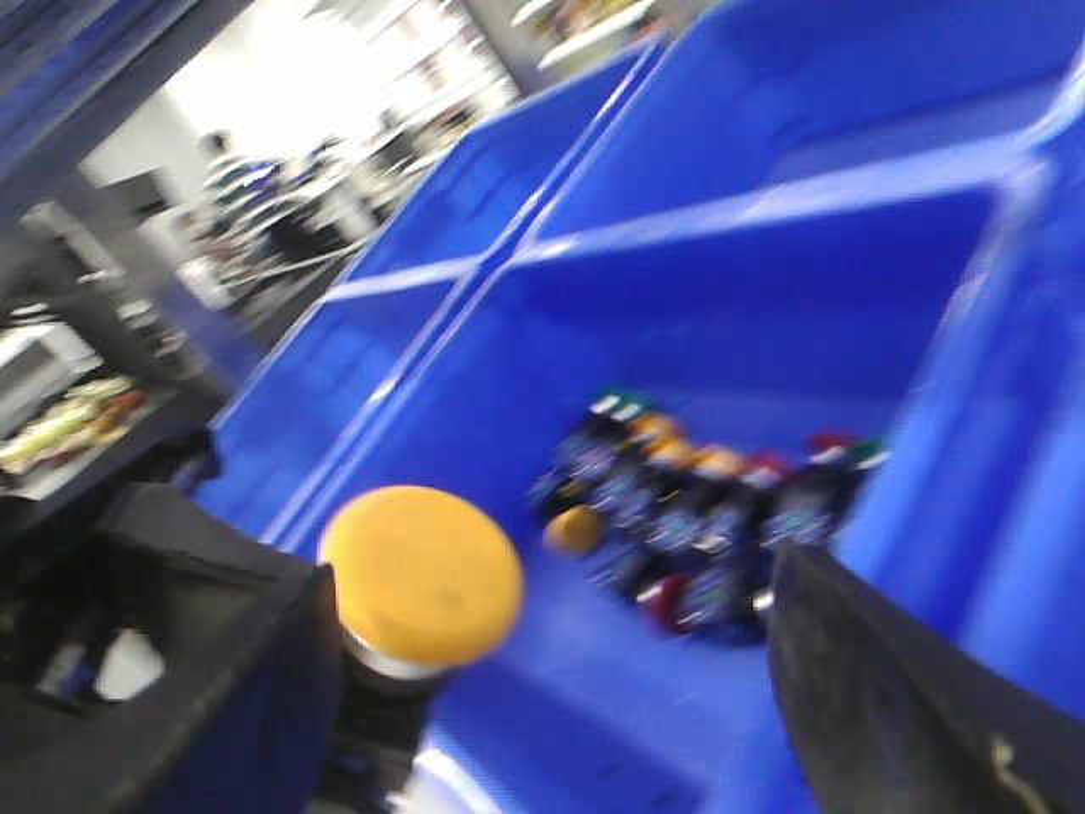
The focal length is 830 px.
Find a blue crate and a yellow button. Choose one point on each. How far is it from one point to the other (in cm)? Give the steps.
Blue crate: at (506, 168), depth ≈ 113.4 cm
Yellow button: at (428, 568), depth ≈ 15.4 cm
Offset in the image plane ≈ 33.1 cm
Depth offset = 113.4 - 15.4 = 98.0 cm
Distance = √(offset in the image plane² + depth offset²) = √(33.1² + 98.0²) = 103.4 cm
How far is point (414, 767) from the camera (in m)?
0.186
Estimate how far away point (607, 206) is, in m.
0.717
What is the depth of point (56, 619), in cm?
19.8
